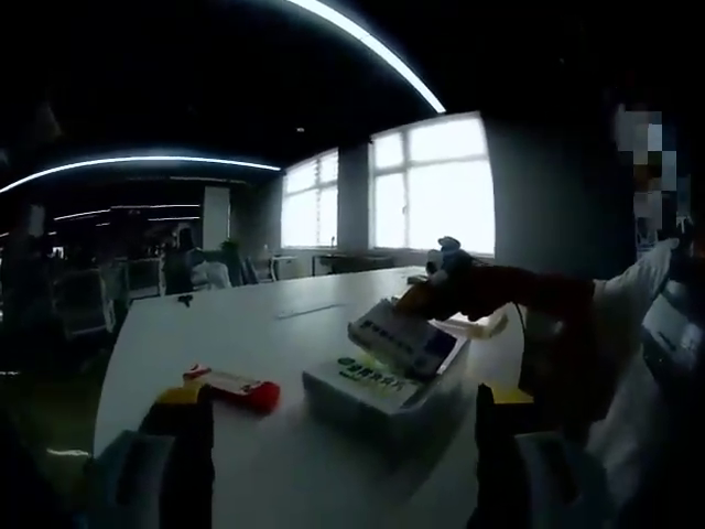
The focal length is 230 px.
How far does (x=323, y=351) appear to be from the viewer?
16.93 inches

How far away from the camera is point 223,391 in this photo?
0.243 metres

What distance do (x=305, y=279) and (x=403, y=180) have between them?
2195mm

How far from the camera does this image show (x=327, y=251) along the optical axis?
3.989 m

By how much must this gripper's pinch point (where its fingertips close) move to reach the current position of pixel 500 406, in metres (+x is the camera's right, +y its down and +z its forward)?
(0.063, -0.001, -0.056)

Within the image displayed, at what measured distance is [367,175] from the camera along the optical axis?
320.7 cm

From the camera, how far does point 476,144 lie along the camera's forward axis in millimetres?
2047

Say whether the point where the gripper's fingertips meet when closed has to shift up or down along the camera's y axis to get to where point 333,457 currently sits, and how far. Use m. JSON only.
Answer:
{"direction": "down", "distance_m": 0.120}

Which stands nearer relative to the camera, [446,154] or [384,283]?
[384,283]

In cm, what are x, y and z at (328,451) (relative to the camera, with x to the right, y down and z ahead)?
(-2.0, 16.8, 18.6)

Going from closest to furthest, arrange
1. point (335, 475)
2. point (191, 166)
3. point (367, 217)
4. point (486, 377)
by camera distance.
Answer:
1. point (335, 475)
2. point (486, 377)
3. point (367, 217)
4. point (191, 166)

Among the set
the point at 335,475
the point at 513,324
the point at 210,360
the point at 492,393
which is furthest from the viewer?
the point at 513,324

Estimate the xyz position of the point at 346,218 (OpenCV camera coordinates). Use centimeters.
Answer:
(-3.9, -98.7, 360.8)

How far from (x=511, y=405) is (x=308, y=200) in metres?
4.574

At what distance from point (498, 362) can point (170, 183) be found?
6.479m

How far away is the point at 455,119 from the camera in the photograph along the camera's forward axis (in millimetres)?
2132

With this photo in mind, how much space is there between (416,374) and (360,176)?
350.3cm

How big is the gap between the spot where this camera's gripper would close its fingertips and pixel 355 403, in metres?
0.092

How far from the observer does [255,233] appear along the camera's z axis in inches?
216.34

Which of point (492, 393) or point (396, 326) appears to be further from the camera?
point (396, 326)

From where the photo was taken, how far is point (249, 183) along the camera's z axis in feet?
17.691

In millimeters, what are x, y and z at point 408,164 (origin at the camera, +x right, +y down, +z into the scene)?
(783, -1538, 2745)

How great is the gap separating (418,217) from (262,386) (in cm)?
286.4

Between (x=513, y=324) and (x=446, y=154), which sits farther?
(x=446, y=154)

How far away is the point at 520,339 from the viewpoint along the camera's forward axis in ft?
1.378

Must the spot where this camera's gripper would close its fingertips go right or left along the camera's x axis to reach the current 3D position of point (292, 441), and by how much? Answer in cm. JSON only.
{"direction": "left", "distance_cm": 5.6}

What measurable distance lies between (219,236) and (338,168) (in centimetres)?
361.0
